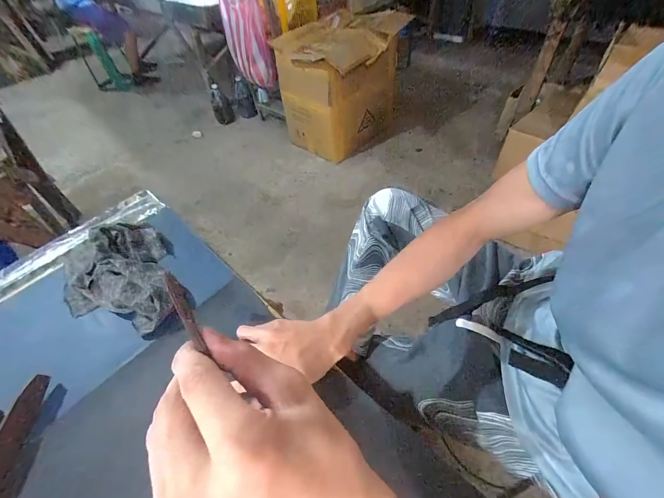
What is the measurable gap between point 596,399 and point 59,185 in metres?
2.65

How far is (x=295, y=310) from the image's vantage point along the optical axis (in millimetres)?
1280

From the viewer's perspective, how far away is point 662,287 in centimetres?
20.0

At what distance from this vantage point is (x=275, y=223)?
1.73 meters

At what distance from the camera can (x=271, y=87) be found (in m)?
2.01

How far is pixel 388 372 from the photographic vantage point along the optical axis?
1.764 ft

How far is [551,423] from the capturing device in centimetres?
34.7

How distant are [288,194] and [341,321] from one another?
1492mm

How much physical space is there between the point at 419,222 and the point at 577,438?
43.3 cm

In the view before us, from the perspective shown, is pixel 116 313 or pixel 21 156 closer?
pixel 116 313

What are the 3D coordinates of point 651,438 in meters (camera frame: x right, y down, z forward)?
(0.222, 0.131, 0.205)

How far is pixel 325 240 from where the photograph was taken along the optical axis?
5.280 feet

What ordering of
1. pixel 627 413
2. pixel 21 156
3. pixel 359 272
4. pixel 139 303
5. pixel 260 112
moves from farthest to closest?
1. pixel 260 112
2. pixel 21 156
3. pixel 359 272
4. pixel 139 303
5. pixel 627 413

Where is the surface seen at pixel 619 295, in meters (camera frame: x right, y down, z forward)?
(0.227, 0.037, 0.233)

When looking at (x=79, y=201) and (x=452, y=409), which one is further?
(x=79, y=201)

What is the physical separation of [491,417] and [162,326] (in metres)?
0.48

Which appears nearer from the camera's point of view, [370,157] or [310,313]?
[310,313]

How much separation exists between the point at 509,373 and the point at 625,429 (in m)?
0.18

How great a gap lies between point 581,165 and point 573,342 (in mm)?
171

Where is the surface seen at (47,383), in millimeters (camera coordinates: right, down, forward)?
(-377, 179, 394)

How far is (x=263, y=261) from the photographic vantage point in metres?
1.46

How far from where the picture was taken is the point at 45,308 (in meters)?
0.48

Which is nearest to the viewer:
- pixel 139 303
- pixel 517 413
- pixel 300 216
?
pixel 517 413
